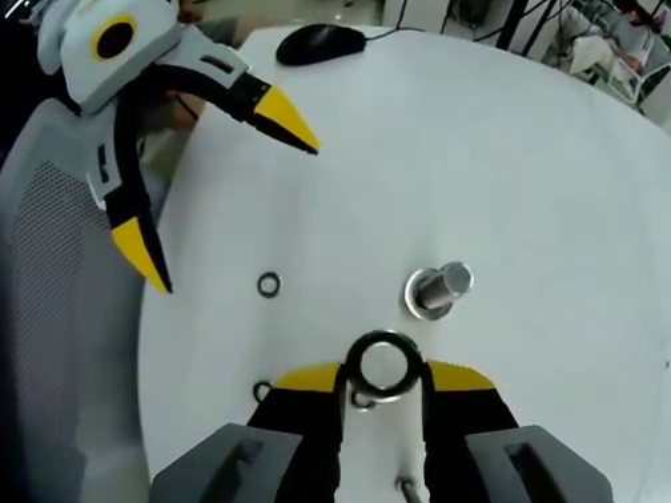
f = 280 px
<question>What's the camera's distance to pixel [417, 298]? Report lengths in centimeters. Return JSON.</question>
<answer>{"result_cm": 18.3}</answer>
<question>Find which of pixel [250, 413] and pixel [557, 49] lies farther from the camera. Return JSON.</question>
<answer>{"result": "pixel [557, 49]"}</answer>
<question>Find the depth of pixel [418, 157]. Report lengths in centimeters. Return JSON.</question>
<answer>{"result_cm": 23.4}</answer>
<question>Pixel [475, 284] — depth? Report lengths in centimeters. Return JSON.</question>
<answer>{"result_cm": 19.7}</answer>
<question>From the viewpoint of this shot, is pixel [382, 139] under 30 centimeters away? Return JSON.</question>
<answer>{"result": true}</answer>
<question>In this picture, how far from the camera is pixel [417, 471]? Report lengths in centimeters. Return JSON.</question>
<answer>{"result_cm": 15.6}</answer>
<question>Could you work out the distance between pixel [418, 157] and pixel [557, 49]? Report lengths in centimeters. Return JSON.</question>
<answer>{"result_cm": 200.4}</answer>
<question>How far is it from pixel [417, 298] over to pixel [417, 471]? Report lengths in centimeters. Return JSON.</question>
<answer>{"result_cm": 13.5}</answer>
